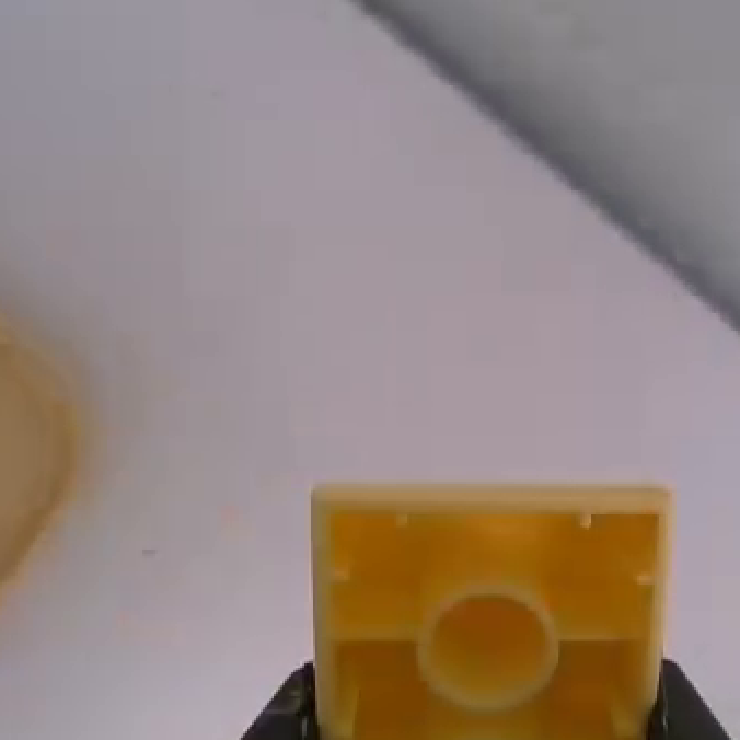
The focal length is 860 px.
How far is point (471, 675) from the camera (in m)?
0.080
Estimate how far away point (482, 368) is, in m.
0.294
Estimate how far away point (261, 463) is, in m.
0.265
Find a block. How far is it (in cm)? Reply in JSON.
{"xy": [491, 618], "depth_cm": 8.0}
